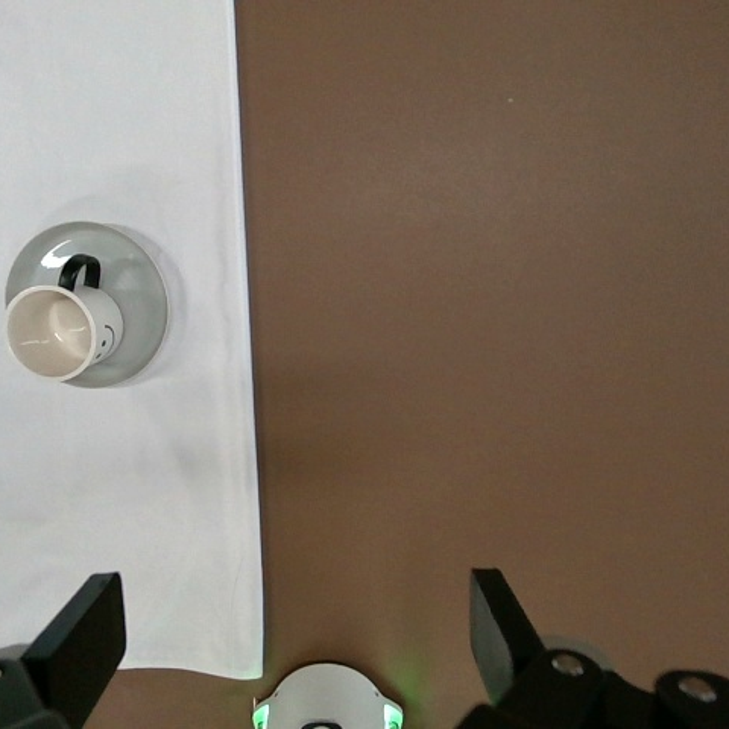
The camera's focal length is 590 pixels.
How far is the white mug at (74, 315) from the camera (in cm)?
59.0
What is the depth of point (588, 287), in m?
0.64
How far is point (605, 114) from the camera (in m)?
0.61
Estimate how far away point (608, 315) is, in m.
0.64
